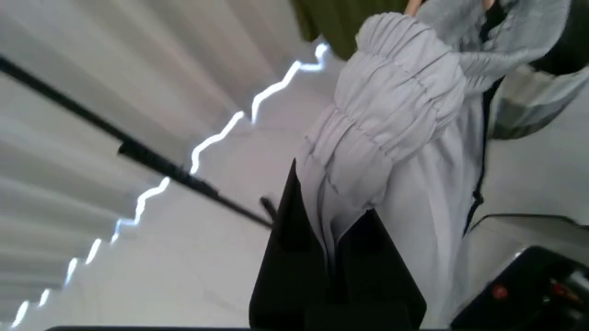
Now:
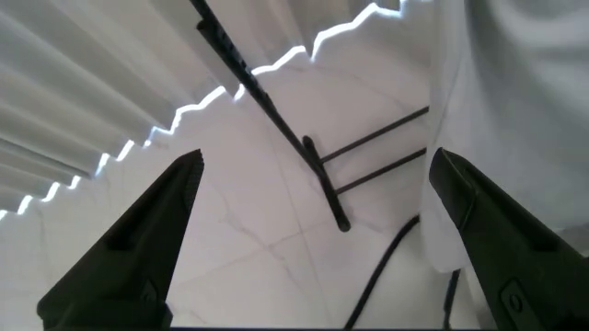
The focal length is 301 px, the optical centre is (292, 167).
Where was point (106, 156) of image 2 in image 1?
[74, 261]
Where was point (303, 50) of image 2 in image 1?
[242, 116]
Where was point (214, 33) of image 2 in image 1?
[136, 152]
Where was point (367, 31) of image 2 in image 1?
[296, 86]
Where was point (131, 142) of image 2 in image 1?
[98, 241]
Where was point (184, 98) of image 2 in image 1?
[142, 186]
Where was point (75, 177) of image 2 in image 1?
[45, 291]
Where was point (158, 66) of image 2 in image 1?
[109, 164]
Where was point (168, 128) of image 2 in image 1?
[133, 217]
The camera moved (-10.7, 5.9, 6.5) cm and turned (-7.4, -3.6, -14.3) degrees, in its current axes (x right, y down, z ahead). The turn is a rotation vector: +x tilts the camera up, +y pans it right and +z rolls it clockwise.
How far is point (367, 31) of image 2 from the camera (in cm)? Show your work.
Match in image 1: (296, 86)
Lens distortion: small
Without the rotation = (296, 86) rotated by (7.4, 3.6, 14.3) degrees = (341, 49)
Parallax in x = 341 - 367 = -26 px
Pixels from centre = 341 - 292 = 49 px
Depth = (focal length × move right - pixels from centre × move ahead) / parallax = (301 × (-10.7) - 49 × 6.5) / (-26) = (-3220.7 - 318.5) / (-26) = -3539.2 / (-26) = 136.1 cm
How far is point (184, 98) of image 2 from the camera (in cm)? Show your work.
Match in image 1: (142, 186)
Lens distortion: small
Without the rotation = (142, 186) rotated by (7.4, 3.6, 14.3) degrees = (168, 113)
Parallax in x = 168 - 184 = -16 px
Pixels from centre = 168 - 292 = -124 px
Depth = (focal length × move right - pixels from centre × move ahead) / parallax = (301 × (-10.7) - (-124) × 6.5) / (-16) = (-3220.7 - (-806)) / (-16) = -2414.7 / (-16) = 150.9 cm
